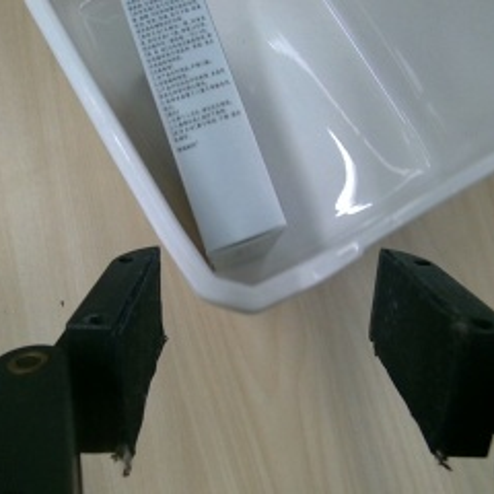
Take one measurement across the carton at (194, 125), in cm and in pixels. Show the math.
True span ≈ 3.4 cm
Edge pixels: (168, 135), (243, 109)
Span in the image = √((243 - 168)² + (135 - 109)²) = 79 px
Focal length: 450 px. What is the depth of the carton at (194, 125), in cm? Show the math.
Depth = focal length · true span / span in the image = 450 · 3.4 / 79 = 19.4 cm
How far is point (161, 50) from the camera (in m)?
0.197
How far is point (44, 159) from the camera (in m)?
0.278
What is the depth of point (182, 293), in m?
0.270
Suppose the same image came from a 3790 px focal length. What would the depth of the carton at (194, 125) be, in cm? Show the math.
Depth = focal length · true span / span in the image = 3790 · 3.4 / 79 = 163.1 cm
